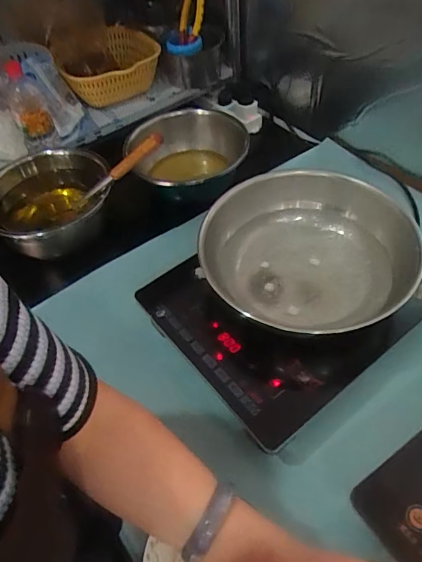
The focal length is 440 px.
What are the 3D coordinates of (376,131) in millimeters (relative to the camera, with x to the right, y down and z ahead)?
(347, -315, 924)

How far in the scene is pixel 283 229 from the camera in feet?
2.404

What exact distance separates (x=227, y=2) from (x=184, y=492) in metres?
1.102

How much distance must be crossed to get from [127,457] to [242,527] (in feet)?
0.385

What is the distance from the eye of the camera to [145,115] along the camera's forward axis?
101.6 cm

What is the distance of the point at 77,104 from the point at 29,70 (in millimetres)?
126

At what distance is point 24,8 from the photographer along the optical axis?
1000 millimetres

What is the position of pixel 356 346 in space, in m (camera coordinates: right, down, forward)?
(0.221, 0.099, 0.663)

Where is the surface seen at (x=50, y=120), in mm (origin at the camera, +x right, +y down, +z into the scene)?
(-334, -336, 916)

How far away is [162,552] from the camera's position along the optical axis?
1.706 feet

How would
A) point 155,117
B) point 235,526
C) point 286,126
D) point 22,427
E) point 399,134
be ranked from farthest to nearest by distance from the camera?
point 286,126
point 155,117
point 399,134
point 235,526
point 22,427

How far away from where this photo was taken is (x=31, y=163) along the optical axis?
88.2 cm

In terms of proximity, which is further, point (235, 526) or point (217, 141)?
point (217, 141)

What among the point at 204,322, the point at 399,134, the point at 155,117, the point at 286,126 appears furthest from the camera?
the point at 286,126

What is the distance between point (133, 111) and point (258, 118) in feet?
0.996

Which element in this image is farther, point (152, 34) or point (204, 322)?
point (152, 34)

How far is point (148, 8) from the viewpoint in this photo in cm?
107.1

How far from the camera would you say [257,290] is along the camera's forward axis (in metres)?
0.663

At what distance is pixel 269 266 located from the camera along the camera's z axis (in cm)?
68.9

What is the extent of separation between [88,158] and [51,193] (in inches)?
4.22

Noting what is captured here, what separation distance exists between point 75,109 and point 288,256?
61.6cm

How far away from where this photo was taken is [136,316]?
2.487 feet

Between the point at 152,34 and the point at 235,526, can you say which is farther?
the point at 152,34
